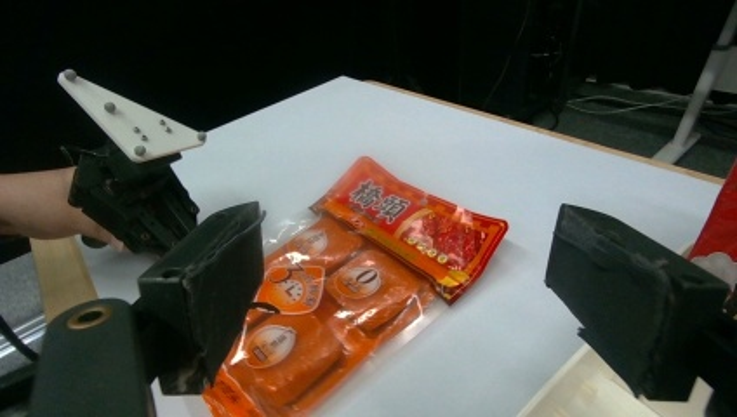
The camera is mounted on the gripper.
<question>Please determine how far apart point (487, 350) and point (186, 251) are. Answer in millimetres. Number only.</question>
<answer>241</answer>
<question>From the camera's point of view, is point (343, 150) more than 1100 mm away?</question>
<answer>no</answer>
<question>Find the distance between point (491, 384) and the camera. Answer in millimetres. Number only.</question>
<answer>242</answer>
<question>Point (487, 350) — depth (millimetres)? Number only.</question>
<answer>260</answer>
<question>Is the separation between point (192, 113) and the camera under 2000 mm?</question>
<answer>yes</answer>
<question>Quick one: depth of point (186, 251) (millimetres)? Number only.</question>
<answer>70</answer>
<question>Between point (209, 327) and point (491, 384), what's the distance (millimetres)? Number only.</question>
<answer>225</answer>
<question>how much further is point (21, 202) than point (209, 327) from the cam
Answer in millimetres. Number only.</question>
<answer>240</answer>
